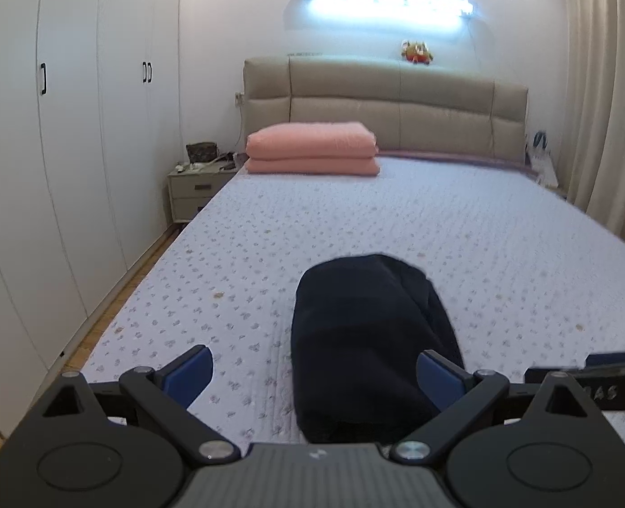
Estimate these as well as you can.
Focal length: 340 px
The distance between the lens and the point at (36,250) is 85.3cm.
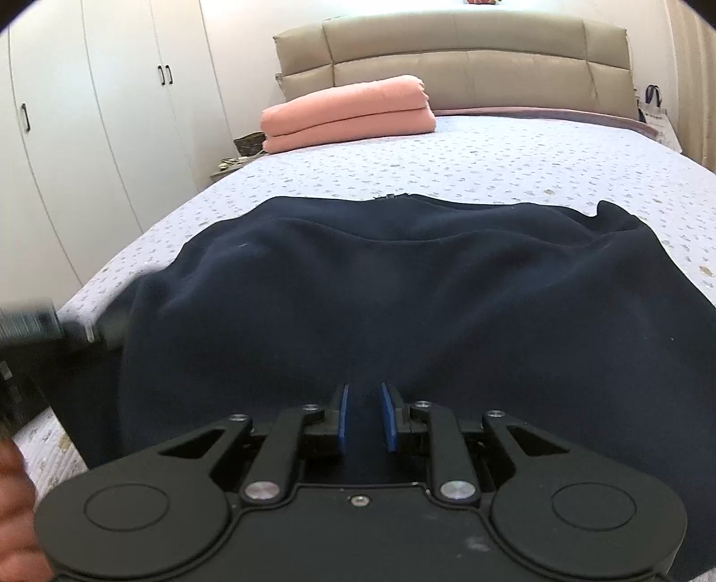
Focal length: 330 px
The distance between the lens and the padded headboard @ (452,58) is 119.7cm.
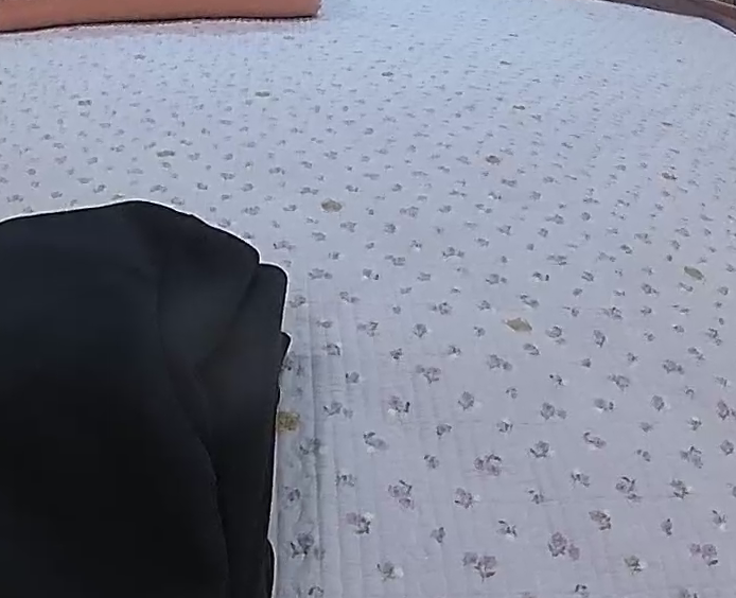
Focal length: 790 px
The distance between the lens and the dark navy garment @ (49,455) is 38.7cm.
